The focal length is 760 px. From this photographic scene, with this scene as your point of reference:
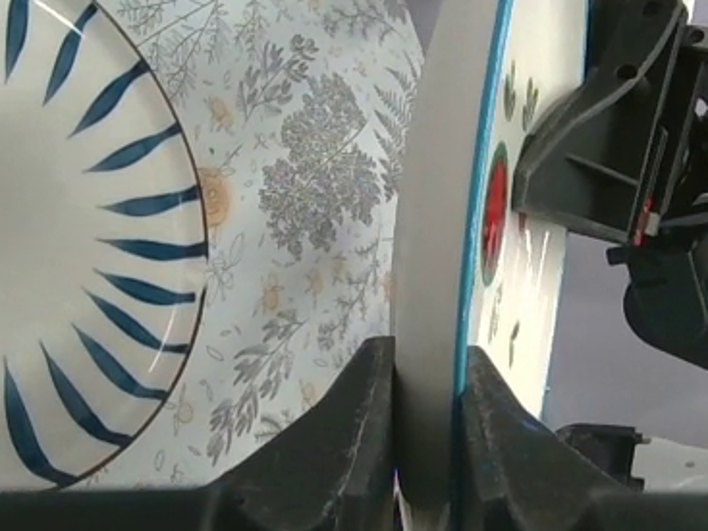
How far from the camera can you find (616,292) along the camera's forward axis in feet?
2.471

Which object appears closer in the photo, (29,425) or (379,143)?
(29,425)

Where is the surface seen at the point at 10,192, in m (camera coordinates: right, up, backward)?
(-0.125, 0.027, -0.290)

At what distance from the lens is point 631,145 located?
0.950 feet

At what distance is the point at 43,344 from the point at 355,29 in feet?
1.153

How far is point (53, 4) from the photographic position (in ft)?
1.030

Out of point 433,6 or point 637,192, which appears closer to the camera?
point 637,192

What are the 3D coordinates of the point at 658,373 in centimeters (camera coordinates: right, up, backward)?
(32.5, -11.5, -77.6)

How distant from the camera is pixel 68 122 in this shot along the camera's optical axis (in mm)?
316

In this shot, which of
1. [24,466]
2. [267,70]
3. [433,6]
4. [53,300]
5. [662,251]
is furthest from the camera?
[433,6]

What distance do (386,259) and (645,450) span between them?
0.735ft

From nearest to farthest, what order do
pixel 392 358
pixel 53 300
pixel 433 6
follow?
pixel 392 358
pixel 53 300
pixel 433 6

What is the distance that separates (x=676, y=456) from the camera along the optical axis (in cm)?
48.8

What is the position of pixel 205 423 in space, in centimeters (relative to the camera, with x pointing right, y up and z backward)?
(-7.0, -7.5, -37.0)

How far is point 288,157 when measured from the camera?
0.461 m

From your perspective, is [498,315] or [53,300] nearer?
[498,315]

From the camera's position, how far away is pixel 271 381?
0.417m

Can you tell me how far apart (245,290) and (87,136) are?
0.121m

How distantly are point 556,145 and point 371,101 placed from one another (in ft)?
1.057

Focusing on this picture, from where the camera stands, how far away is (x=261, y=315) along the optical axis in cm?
41.8

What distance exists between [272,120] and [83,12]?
5.73 inches

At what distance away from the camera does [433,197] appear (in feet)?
0.370

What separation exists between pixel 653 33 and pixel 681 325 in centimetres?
16.5
